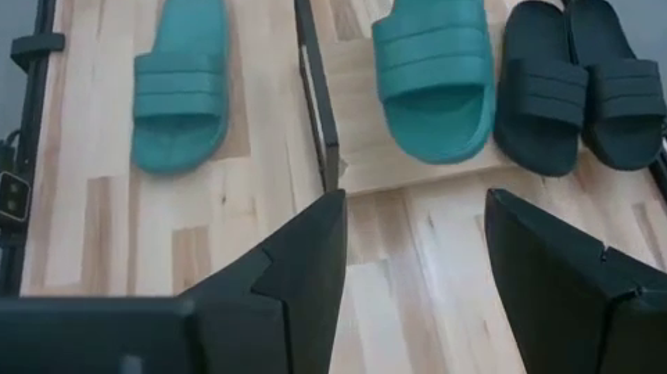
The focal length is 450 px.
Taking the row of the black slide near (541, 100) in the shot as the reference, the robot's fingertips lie below it.
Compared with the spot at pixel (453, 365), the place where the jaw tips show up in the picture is higher.
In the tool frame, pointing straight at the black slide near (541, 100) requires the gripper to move down.
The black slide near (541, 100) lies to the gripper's right.
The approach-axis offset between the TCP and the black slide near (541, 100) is 372 mm.
